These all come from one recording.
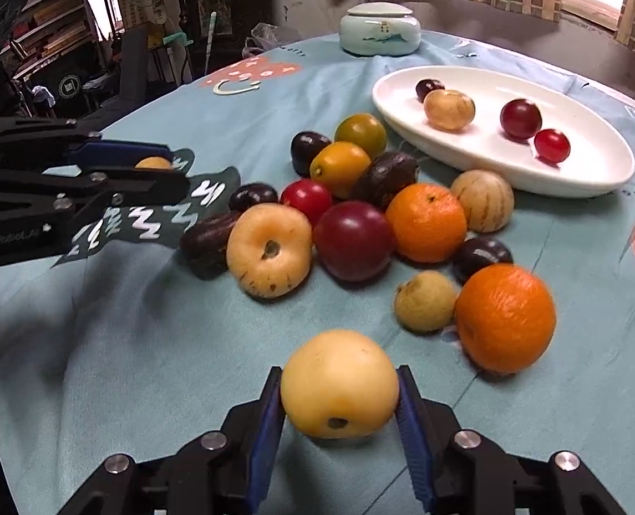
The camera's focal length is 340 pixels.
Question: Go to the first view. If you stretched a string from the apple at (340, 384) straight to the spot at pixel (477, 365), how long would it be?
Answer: 0.080 m.

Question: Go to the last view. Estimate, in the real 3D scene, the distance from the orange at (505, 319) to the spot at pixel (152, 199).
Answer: 0.157 m.

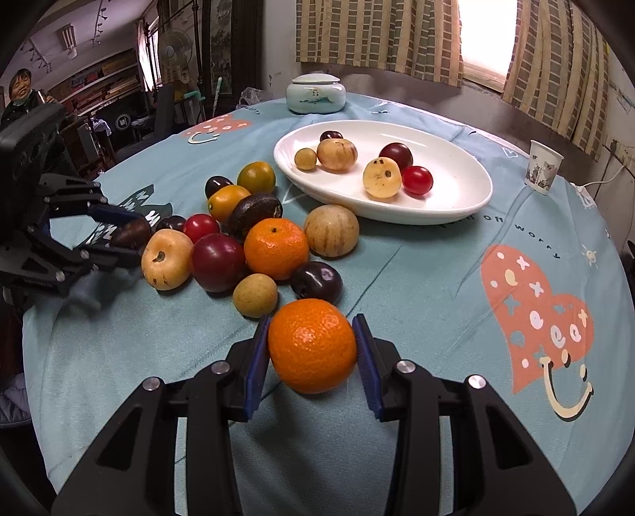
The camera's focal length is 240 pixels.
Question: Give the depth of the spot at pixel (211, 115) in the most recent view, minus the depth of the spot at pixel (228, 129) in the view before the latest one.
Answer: 1.158 m.

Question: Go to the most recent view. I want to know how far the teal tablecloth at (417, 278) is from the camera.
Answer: 0.167 m.

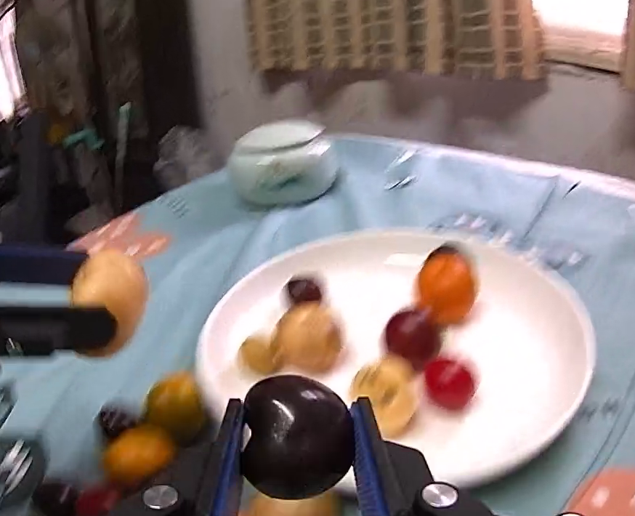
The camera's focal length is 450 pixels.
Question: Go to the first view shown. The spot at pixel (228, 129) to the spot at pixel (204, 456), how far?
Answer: 0.310 m.

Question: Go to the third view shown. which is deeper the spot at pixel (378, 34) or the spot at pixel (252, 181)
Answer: The spot at pixel (378, 34).

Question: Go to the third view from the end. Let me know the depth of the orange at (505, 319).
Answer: 0.112 m.

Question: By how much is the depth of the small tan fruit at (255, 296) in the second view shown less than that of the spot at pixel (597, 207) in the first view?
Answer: 0.061 m.

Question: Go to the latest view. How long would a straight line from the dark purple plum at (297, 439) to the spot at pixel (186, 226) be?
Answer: 0.459 m.

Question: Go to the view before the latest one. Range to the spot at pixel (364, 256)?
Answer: 0.182 m.

